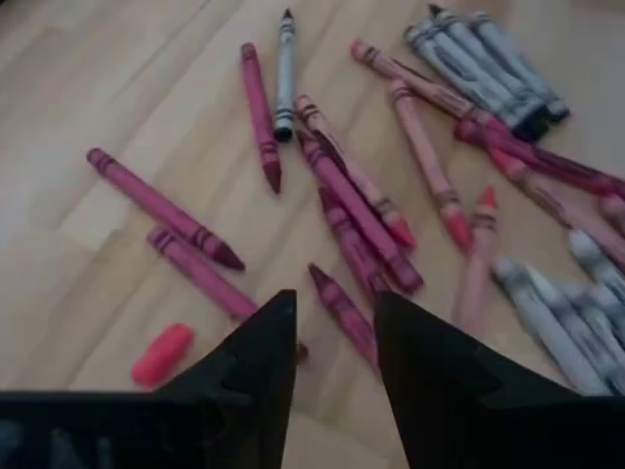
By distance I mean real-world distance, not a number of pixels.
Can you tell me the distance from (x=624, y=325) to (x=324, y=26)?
20.3 centimetres

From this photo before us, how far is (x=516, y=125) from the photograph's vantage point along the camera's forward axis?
19.8cm

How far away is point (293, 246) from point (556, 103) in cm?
14.4

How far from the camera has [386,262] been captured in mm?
168

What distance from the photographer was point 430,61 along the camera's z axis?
0.222 m

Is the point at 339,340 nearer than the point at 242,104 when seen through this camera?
Yes

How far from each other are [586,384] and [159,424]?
0.160 meters

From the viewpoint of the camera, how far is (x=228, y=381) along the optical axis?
6.1 cm

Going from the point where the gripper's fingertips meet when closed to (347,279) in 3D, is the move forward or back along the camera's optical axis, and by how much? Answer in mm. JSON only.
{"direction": "forward", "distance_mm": 60}

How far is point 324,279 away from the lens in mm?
164

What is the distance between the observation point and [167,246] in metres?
0.169

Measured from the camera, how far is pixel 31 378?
0.150 meters

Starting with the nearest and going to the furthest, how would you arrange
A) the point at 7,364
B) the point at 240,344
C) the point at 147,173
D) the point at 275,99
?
the point at 240,344, the point at 7,364, the point at 147,173, the point at 275,99

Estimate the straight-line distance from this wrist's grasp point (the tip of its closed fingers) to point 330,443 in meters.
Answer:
0.060

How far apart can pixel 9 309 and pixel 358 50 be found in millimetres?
201

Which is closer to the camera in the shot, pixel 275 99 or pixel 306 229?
pixel 306 229

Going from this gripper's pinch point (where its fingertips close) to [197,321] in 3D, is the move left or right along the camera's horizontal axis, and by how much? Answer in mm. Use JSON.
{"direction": "left", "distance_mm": 52}

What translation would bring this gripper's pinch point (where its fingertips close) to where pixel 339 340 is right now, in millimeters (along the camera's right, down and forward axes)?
(3, 20, 49)

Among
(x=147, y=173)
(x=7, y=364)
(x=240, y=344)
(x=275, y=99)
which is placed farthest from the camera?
(x=275, y=99)

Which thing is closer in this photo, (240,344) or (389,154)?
(240,344)

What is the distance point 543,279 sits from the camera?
16.5 centimetres

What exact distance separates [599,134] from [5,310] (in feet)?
0.895

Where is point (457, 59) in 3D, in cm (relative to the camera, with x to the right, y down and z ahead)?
(7.4, -8.9, 21.7)

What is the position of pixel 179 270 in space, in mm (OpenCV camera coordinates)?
(-54, 15, 170)

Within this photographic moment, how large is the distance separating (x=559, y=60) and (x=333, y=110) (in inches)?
4.94

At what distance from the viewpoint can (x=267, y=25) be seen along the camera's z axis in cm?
24.0

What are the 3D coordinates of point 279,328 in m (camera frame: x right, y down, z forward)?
(-0.006, 0.018, 0.081)
